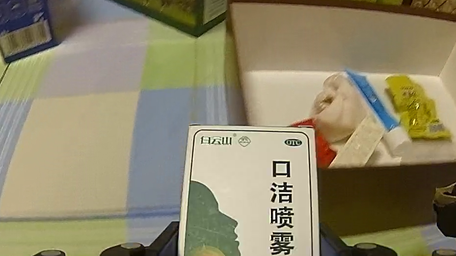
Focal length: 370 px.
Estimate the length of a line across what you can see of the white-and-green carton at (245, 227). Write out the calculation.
Physical size: about 5.3 cm
Opposite edges: (179, 226), (318, 229)
Size in the image = sqrt((318 - 179)^2 + (229 - 226)^2) = 139 px
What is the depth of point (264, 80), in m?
0.473
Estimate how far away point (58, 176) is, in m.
0.351
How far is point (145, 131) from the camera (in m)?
0.403
